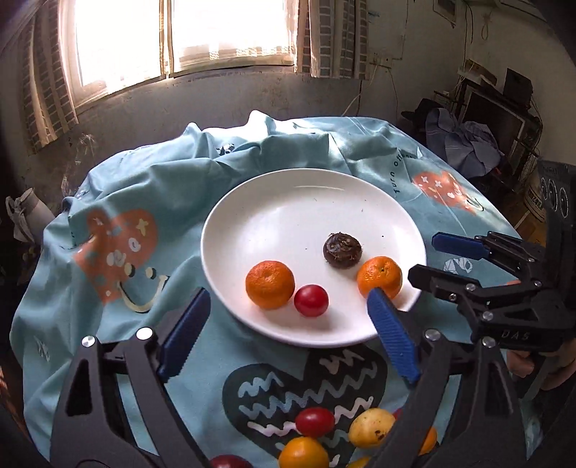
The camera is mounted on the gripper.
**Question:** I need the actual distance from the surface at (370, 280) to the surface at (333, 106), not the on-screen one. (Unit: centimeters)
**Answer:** 106.4 cm

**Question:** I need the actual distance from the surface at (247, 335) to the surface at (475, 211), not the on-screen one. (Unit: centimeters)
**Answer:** 42.4 cm

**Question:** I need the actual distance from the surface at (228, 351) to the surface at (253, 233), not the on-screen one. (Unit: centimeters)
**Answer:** 14.3 cm

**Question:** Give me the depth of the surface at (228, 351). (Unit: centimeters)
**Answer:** 17.4 cm

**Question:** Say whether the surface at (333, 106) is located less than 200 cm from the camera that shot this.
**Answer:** Yes

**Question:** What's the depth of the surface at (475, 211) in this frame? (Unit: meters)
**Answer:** 0.300 m

